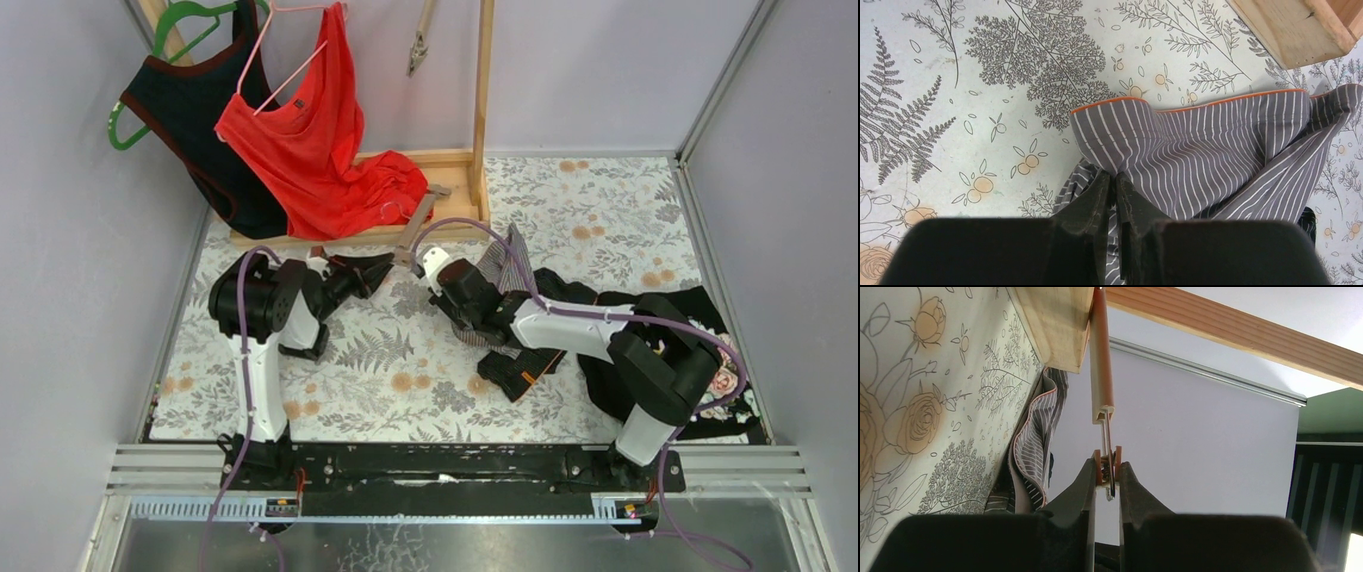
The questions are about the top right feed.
I want to know how far the spot at <890, 149> is from the grey striped underwear @ <1216, 133>. [centimetres]
=> 23.9 centimeters
Figure out whether the spot at <1138, 133> or the grey striped underwear @ <1216, 133> is nearer the camera.
=> the spot at <1138, 133>
What's the depth of the spot at <886, 194> in this frame (centimetres)?
=> 16.5 centimeters
the camera and the spot at <1165, 77> less than 13 centimeters apart? Reply YES or NO.
=> NO
how far away is the spot at <890, 149> from the camera in this shot
[centimetres]
=> 16.4 centimeters
